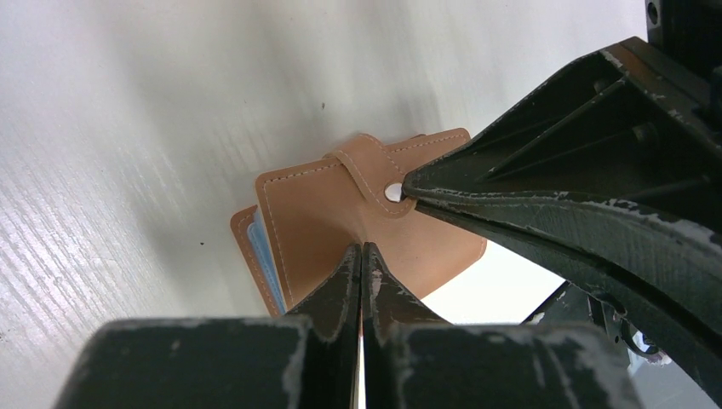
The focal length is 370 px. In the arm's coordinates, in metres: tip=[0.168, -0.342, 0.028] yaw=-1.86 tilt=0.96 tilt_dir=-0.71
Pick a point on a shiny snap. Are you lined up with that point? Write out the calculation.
Shiny snap: at (392, 192)
Spot straight below the gripper: (337, 244)
Error right in the image ≈ 0.013 m
Error up in the image ≈ 0.023 m
Image right, in the arm's axes = (cos(yaw), sin(yaw)) = (cos(-1.86), sin(-1.86)) = (-0.285, -0.958)
Image up, in the arm's axes = (-sin(yaw), cos(yaw)) = (0.958, -0.285)
Move = error right · image right + error up · image up = 0.013 · (-0.285, -0.958) + 0.023 · (0.958, -0.285) = (0.018, -0.019) m
Target = tip + move = (0.168, -0.342) + (0.018, -0.019) = (0.186, -0.361) m
Distance to move = √(0.018² + (-0.019)²) = 0.026 m
Lined up (within 0.02 m)? 0.026 ≥ 0.02, so no
